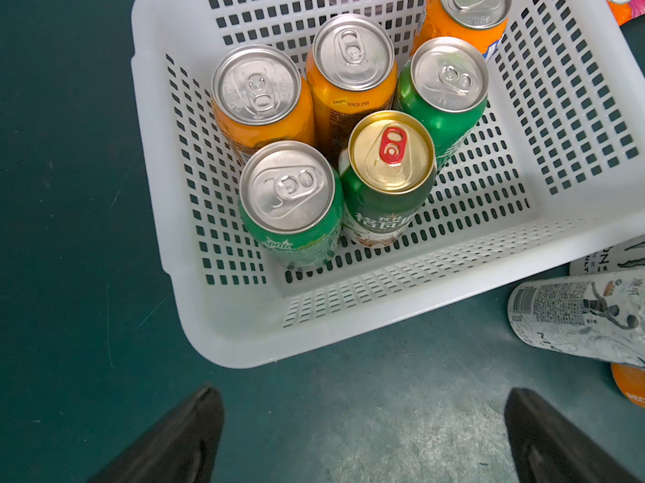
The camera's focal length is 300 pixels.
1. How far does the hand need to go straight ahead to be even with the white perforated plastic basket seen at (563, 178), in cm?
21.4 cm
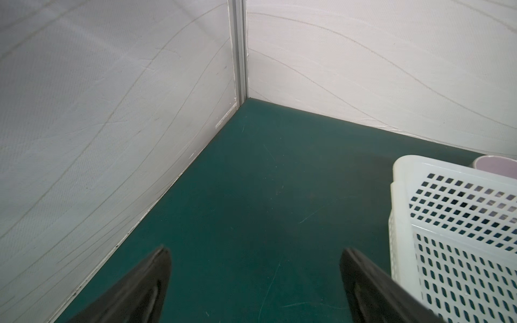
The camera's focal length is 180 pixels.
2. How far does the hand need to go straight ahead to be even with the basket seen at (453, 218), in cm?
13.4 cm
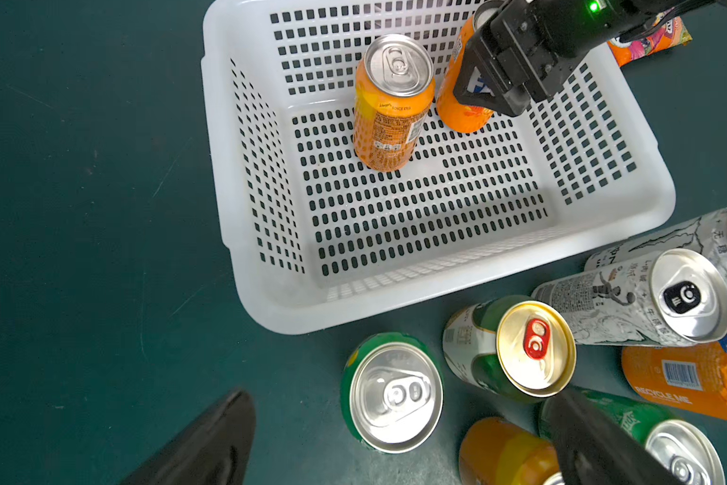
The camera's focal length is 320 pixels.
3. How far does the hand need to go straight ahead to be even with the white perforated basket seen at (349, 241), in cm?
21.7 cm
